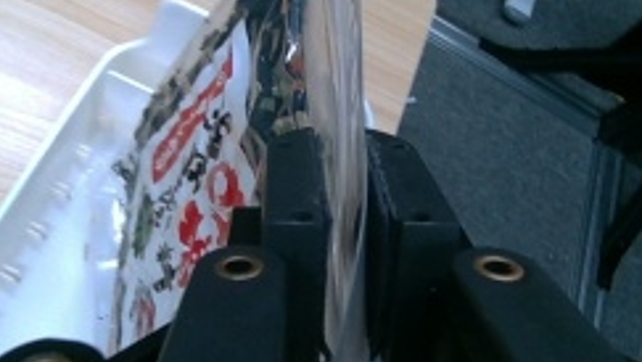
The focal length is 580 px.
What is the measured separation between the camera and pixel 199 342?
0.196ft

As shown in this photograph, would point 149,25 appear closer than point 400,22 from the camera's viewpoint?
Yes

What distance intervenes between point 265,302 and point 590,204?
4.218ft

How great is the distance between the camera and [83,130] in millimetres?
309

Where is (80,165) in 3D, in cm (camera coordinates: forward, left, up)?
(31.7, 13.6, 0.9)

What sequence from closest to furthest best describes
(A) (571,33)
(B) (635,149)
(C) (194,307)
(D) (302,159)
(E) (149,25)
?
(C) (194,307) < (D) (302,159) < (E) (149,25) < (B) (635,149) < (A) (571,33)

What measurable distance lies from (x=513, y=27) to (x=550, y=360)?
1.41m

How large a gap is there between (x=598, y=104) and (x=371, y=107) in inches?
43.53

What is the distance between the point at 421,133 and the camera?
1.15 meters

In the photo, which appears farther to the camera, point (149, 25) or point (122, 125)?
point (149, 25)

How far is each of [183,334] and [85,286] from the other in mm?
268

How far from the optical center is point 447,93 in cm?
120.4

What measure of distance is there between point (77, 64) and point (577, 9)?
1396 millimetres

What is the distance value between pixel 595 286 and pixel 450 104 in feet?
1.49

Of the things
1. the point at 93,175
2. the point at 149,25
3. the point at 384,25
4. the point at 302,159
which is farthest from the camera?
the point at 384,25

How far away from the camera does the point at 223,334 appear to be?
6.1cm

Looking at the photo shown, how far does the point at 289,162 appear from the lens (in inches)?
3.68

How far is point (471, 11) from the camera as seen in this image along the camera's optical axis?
52.35 inches

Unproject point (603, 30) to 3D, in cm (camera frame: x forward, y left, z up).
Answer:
(144.5, -69.5, 37.4)

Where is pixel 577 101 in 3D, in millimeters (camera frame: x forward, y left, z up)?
(1316, -571, 179)

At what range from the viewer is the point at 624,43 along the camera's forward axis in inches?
46.39

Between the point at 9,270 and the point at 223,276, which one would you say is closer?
the point at 223,276

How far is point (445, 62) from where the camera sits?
1.23m
